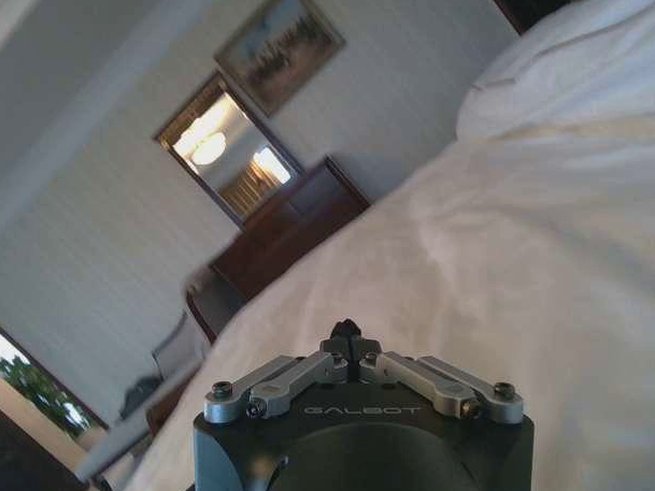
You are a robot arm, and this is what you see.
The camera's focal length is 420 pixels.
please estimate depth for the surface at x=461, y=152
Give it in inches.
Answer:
I'd say 41.1 inches.
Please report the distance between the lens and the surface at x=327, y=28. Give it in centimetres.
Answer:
299.7 centimetres, roughly.
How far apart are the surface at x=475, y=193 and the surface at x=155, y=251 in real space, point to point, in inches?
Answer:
Around 129.2 inches, point to point.
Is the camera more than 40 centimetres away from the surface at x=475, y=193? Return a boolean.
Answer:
True
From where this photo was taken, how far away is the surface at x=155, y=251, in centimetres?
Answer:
Close to 344.6 centimetres.
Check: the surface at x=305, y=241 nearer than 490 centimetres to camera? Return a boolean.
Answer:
True
